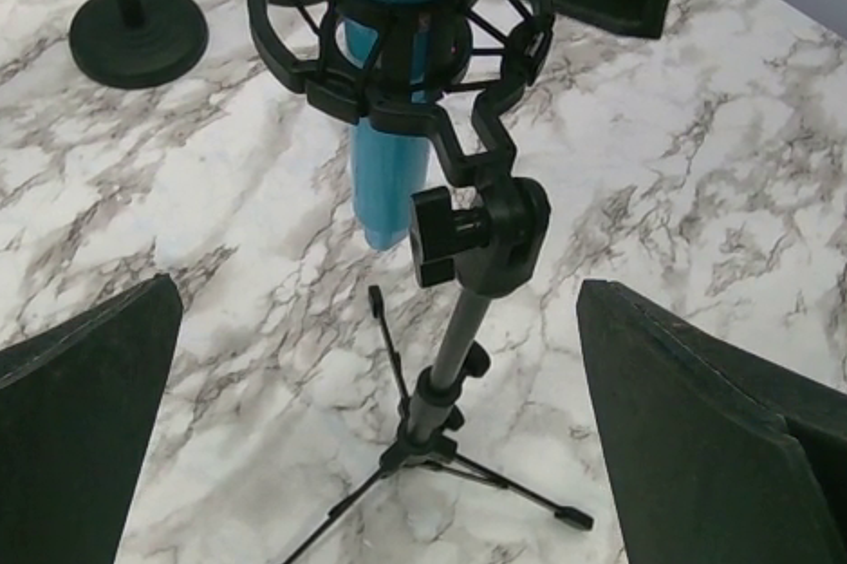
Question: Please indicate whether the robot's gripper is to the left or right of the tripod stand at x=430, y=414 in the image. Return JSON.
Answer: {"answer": "left"}

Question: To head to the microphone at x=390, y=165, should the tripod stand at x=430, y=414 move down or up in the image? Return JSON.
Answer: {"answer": "up"}

